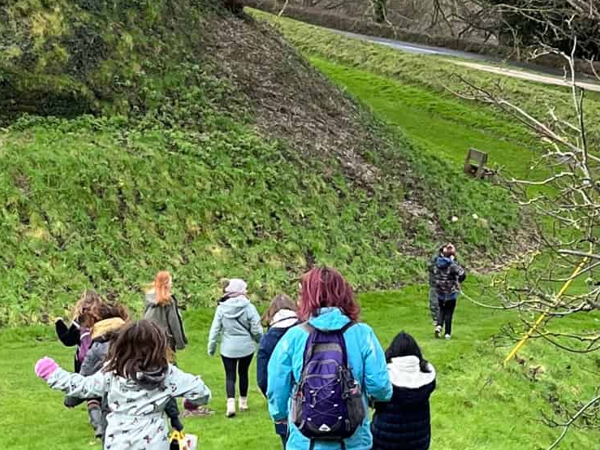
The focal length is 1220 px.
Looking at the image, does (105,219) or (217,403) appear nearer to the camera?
(217,403)

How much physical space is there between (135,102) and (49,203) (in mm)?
4177

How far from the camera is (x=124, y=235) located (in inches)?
793

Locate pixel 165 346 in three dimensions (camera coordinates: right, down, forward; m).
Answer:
(-0.80, 0.72, 7.21)

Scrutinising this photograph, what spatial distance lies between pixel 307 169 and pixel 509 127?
47.8 ft

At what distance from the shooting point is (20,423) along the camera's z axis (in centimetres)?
1215

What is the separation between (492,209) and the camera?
27.7 meters

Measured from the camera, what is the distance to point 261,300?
20.2 metres

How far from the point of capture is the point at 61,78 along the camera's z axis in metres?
22.3

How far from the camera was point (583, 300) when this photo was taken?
6.07m

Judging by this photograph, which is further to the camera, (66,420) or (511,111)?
(66,420)

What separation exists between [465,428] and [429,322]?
725cm

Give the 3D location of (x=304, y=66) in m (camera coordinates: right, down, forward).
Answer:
(0.11, -3.83, 29.50)

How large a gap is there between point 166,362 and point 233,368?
16.4 ft

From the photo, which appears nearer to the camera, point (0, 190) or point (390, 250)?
point (0, 190)

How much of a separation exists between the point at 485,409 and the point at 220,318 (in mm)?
3937

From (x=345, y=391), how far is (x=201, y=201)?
48.4 feet

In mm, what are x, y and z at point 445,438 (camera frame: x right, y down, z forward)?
(1437, 2127, 12465)

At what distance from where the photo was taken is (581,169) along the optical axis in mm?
5312

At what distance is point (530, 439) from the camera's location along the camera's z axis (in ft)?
42.8

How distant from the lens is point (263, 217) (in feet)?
73.1

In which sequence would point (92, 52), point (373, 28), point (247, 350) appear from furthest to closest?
1. point (373, 28)
2. point (92, 52)
3. point (247, 350)

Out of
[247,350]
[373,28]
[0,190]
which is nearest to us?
[247,350]
